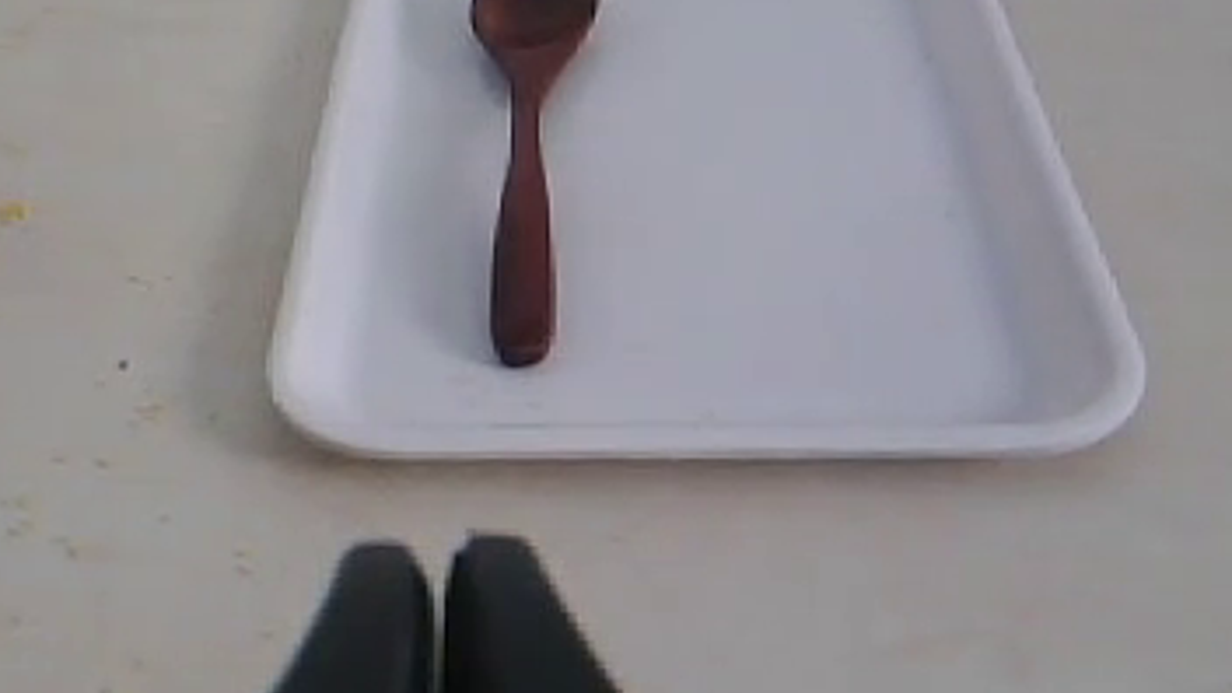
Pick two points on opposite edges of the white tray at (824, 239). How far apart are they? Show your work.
Actual span ≈ 19.7 cm
Opposite edges: (310, 188), (1069, 176)
Span in pixels = √((1069 - 310)² + (188 - 176)²) = 759 px
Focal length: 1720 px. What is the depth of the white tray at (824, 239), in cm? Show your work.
Depth = focal length × actual span / span in pixels = 1720 × 19.7 / 759 = 44.6 cm
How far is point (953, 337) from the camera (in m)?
0.409
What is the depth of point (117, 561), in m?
0.370
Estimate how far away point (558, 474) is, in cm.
38.2
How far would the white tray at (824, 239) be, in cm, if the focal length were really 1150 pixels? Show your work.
Depth = focal length × actual span / span in pixels = 1150 × 19.7 / 759 = 29.8 cm
